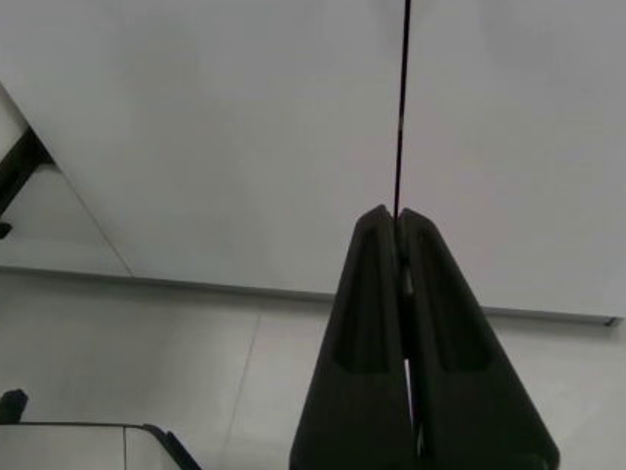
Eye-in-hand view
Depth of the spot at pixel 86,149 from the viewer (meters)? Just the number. 0.531
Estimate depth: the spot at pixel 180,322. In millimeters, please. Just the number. 786
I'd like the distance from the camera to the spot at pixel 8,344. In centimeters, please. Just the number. 79.9
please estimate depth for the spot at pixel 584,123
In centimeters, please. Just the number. 37.8
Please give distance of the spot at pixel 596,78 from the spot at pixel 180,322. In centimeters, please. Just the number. 65.3
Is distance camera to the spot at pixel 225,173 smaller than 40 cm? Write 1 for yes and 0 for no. 0
